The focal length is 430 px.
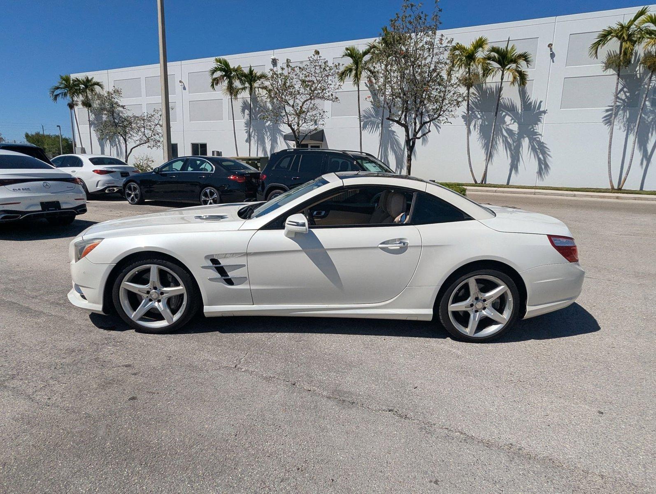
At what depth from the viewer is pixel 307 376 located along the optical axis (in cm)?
326

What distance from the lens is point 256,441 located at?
8.32 ft

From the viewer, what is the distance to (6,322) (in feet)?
13.5

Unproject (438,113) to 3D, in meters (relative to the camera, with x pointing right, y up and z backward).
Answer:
(5.49, 6.68, -21.44)

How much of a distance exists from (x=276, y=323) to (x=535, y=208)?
12.0m

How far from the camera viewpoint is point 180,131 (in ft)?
103

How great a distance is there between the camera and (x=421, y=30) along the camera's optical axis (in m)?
17.6

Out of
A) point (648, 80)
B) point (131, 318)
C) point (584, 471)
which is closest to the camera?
point (584, 471)

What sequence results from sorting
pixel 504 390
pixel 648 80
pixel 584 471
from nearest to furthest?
pixel 584 471 → pixel 504 390 → pixel 648 80

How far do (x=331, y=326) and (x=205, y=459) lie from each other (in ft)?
6.49

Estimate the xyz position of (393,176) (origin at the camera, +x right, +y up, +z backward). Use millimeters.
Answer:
(623, 670, -4105)

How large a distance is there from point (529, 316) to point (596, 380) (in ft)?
2.53

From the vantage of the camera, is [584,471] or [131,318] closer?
[584,471]

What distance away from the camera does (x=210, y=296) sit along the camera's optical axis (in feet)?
12.6

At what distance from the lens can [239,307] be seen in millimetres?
3865

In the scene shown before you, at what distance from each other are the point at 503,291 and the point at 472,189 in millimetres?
17098

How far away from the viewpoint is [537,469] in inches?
92.4

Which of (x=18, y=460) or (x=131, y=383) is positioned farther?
(x=131, y=383)

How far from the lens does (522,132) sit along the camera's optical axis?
22422mm

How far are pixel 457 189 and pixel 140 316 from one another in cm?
1158

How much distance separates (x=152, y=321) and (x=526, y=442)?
3.18 m

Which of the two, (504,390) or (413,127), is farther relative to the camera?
(413,127)

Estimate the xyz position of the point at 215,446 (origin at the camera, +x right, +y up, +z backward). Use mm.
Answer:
(-655, -1156, -2492)
